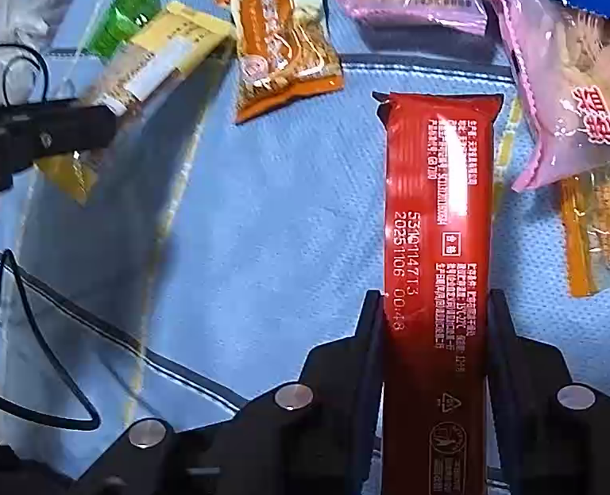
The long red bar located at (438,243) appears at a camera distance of eleven centimetres.
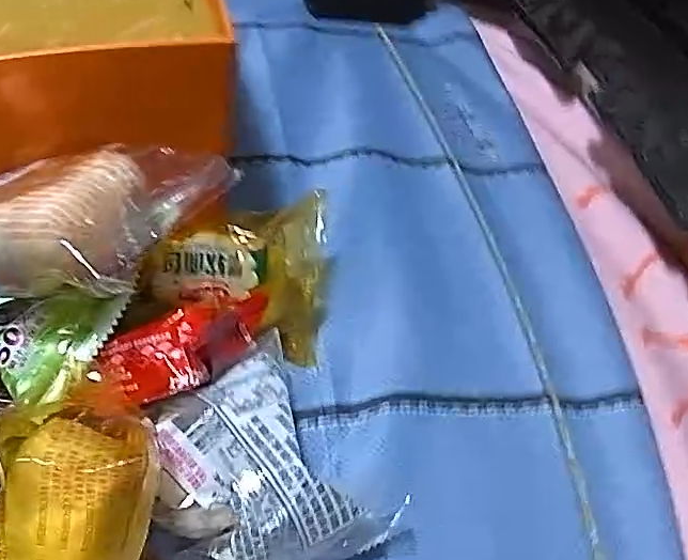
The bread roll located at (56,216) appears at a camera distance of seventeen centimetres.
